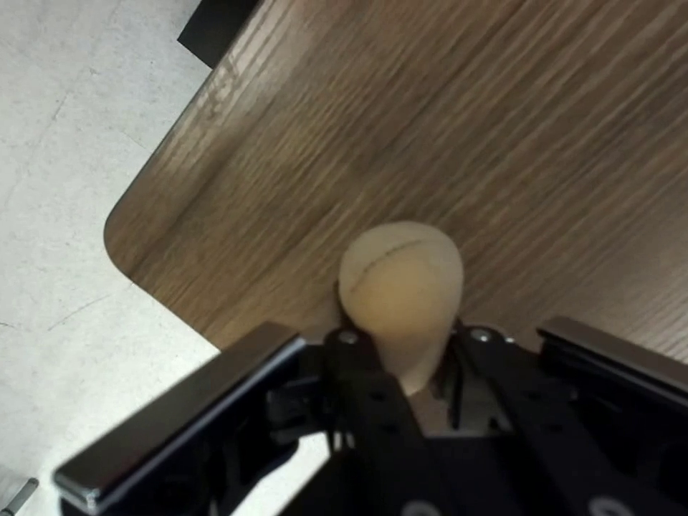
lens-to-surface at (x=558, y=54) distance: 16 cm.
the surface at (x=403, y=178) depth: 18 cm.
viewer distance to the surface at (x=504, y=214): 18 cm.
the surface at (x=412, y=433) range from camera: 9 cm.
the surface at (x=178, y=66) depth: 90 cm.
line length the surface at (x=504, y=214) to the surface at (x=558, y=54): 5 cm.
